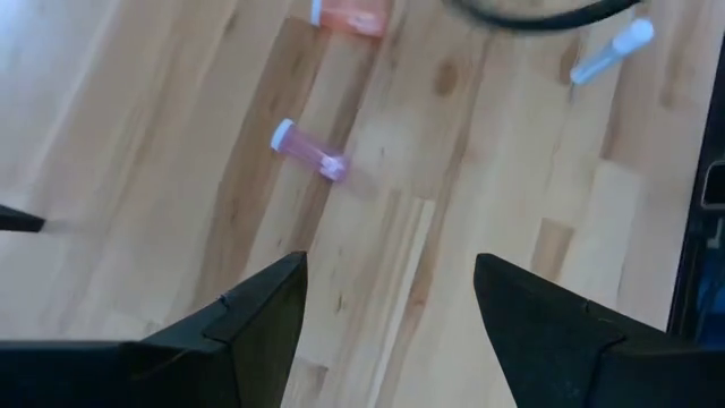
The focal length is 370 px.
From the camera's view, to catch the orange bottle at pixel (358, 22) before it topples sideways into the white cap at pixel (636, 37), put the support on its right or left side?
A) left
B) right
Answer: B
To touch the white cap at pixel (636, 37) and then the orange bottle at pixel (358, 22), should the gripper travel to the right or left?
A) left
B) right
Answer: A
